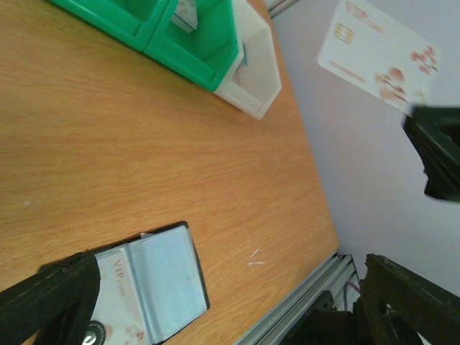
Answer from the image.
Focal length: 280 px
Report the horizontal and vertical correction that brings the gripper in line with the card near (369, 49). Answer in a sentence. Getting the TCP in line with the card near (369, 49) takes 9 centimetres right and 6 centimetres up.
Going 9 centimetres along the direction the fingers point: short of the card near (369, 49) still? Yep.
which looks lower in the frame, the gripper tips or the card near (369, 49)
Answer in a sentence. In the frame, the gripper tips appear lower than the card near (369, 49).
